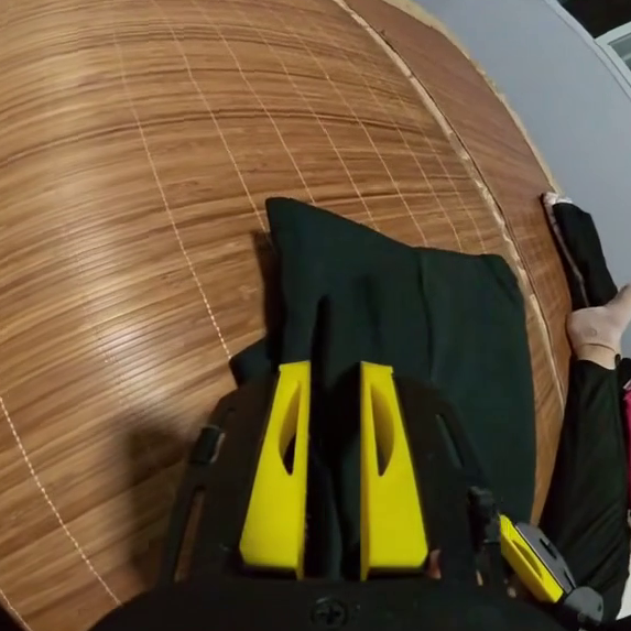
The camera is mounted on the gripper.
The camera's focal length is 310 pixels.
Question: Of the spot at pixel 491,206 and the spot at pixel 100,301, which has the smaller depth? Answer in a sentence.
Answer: The spot at pixel 100,301 is nearer.

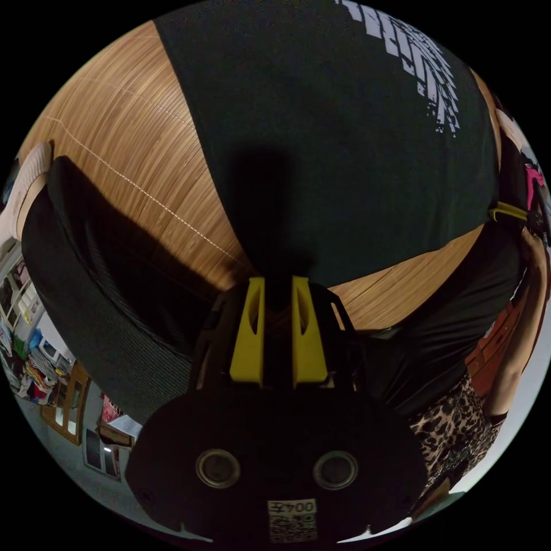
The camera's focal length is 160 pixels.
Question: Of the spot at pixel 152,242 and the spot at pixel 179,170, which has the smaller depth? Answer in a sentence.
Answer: The spot at pixel 179,170 is nearer.

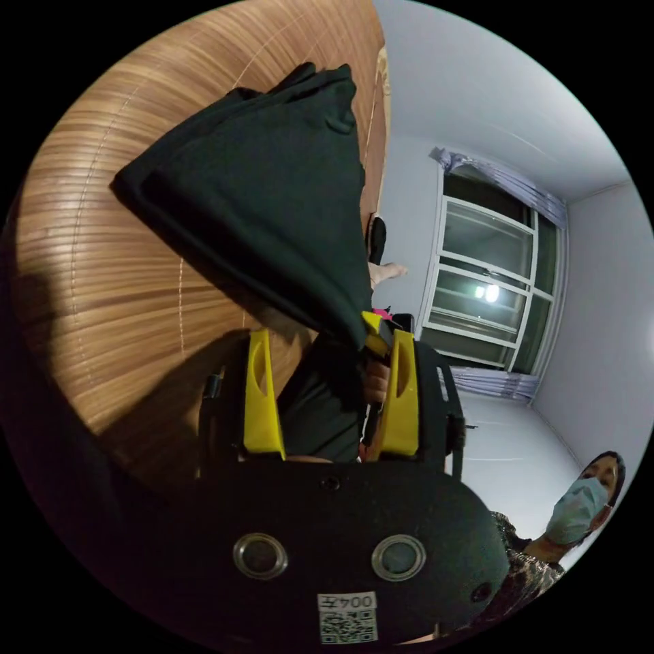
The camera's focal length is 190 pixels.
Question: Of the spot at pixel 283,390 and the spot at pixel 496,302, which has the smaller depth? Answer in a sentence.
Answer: The spot at pixel 283,390 is nearer.

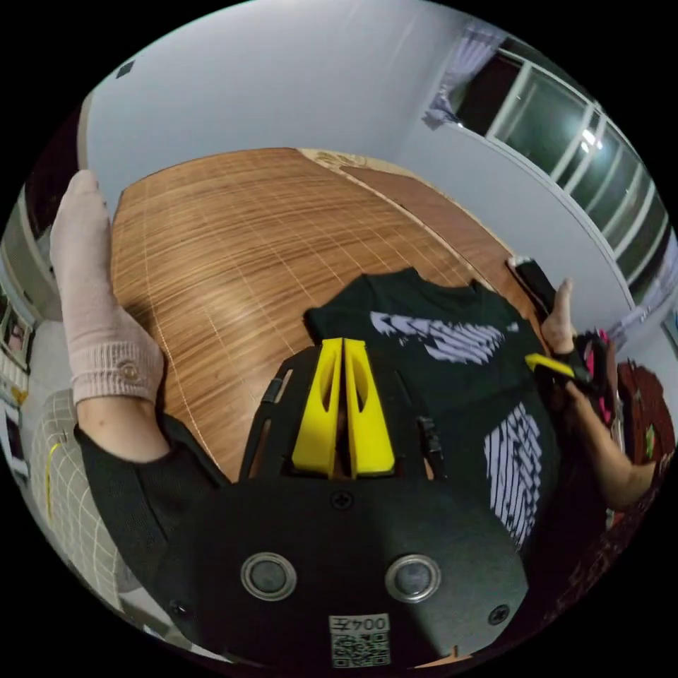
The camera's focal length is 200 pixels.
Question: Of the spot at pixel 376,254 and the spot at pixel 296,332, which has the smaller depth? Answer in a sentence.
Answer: The spot at pixel 296,332 is nearer.

